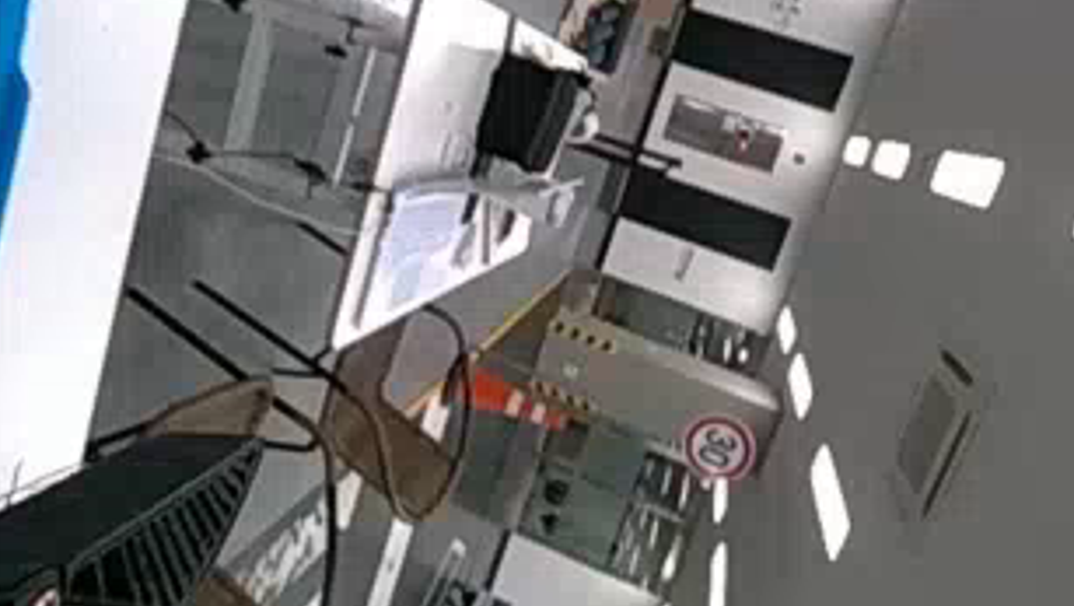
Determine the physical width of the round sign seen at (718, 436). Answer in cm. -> 44.0 centimetres.
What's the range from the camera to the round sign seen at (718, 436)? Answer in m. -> 5.065 metres.
